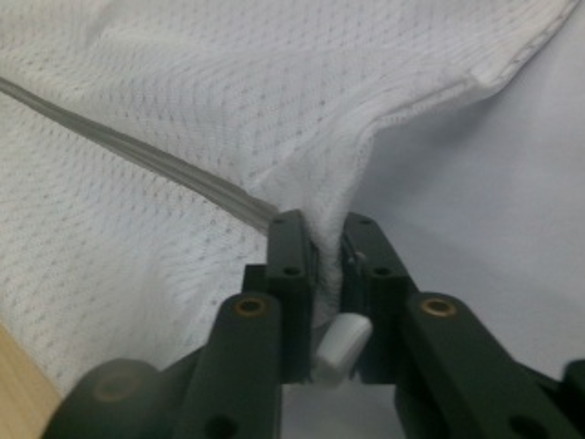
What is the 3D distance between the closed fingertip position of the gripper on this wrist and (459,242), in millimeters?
52

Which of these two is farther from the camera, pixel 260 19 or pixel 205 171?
pixel 260 19

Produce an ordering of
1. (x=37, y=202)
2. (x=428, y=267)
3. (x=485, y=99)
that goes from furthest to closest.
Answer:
(x=37, y=202) > (x=485, y=99) > (x=428, y=267)

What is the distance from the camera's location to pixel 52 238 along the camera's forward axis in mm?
162

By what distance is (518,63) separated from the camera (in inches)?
5.92

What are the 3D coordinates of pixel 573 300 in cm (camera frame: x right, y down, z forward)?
(8.1, 2.3, 11.5)

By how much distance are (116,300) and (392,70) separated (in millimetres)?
124

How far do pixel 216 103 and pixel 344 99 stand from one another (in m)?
0.051

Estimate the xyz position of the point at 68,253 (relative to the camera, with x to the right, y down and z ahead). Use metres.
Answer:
(-0.091, 0.014, 0.158)

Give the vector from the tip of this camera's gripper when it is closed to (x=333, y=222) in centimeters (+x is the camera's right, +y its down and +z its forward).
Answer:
(0.4, -0.6, -0.9)

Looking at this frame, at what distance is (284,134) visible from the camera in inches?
5.51

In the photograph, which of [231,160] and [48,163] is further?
[48,163]

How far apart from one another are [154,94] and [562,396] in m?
0.165

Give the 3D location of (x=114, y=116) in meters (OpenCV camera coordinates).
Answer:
(-0.080, -0.046, 0.175)

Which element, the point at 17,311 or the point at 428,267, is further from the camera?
the point at 17,311

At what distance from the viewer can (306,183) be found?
123mm

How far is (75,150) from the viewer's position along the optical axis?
0.183m

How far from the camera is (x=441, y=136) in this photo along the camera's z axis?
0.152m

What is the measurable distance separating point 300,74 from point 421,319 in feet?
0.368

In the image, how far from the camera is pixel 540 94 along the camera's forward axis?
5.86 inches

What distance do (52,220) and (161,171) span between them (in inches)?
2.07

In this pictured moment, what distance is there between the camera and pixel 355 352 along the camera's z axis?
0.252 ft

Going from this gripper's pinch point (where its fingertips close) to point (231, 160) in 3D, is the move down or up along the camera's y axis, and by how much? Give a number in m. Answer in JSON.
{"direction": "up", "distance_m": 0.029}

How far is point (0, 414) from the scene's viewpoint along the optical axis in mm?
150

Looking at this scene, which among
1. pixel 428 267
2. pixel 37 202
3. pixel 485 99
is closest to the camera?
pixel 428 267

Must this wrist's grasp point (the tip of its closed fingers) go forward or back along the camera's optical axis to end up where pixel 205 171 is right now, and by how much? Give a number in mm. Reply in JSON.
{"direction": "forward", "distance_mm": 44}

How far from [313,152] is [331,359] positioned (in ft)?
0.228
